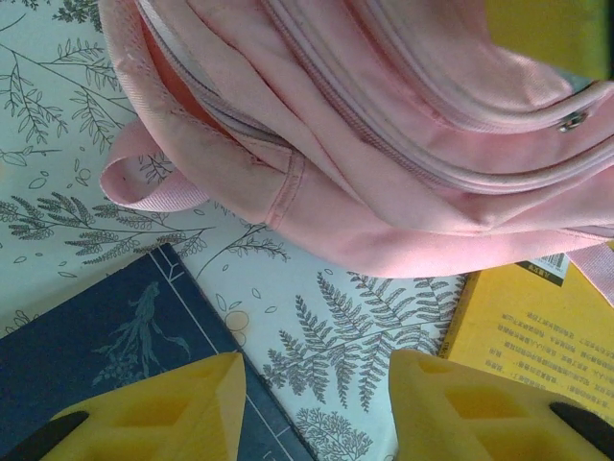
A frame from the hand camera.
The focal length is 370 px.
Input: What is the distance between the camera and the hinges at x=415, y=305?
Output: No hinges in this image
